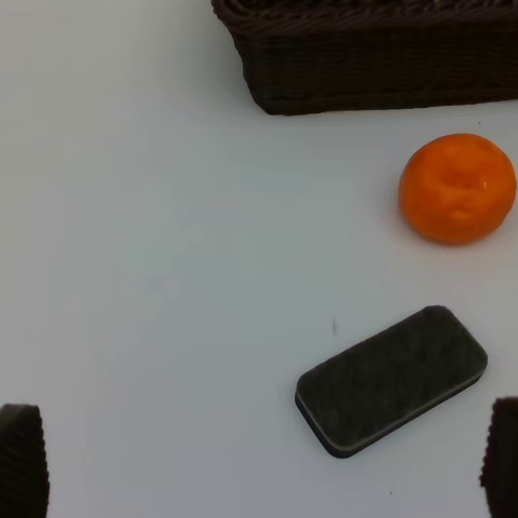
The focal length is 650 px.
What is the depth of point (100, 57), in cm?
56.1
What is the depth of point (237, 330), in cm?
41.4
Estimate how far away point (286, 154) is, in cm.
50.0
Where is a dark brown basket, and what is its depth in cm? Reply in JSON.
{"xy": [316, 56], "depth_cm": 46.4}
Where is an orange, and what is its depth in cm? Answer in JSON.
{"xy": [458, 186], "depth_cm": 42.1}
